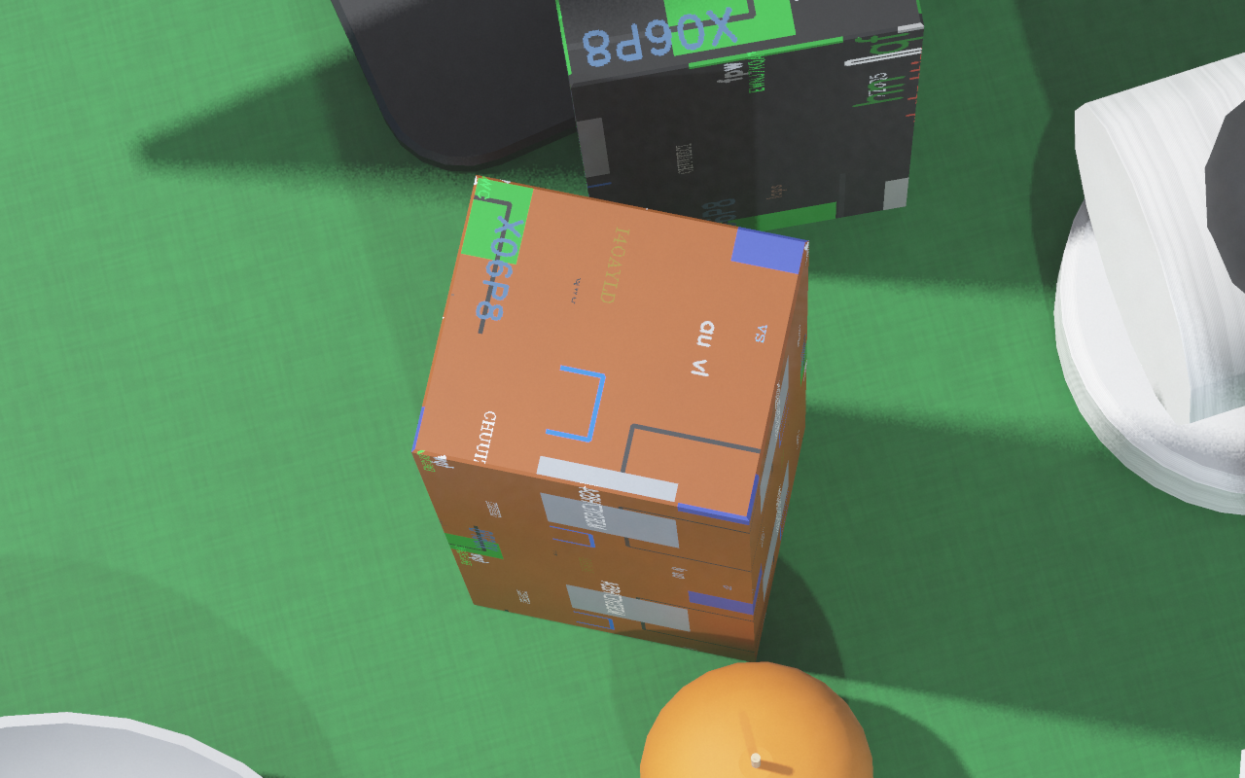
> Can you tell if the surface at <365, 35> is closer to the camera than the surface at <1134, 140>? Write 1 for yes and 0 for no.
0
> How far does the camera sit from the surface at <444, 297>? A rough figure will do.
About 117 centimetres.
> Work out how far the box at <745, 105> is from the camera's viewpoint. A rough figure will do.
About 105 centimetres.
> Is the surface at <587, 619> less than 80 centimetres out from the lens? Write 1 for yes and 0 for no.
0
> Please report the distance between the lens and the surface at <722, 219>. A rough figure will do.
About 115 centimetres.
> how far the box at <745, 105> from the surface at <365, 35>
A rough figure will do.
About 17 centimetres.
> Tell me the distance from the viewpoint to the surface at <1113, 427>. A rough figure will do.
About 112 centimetres.
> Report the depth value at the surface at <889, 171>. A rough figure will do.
About 113 centimetres.
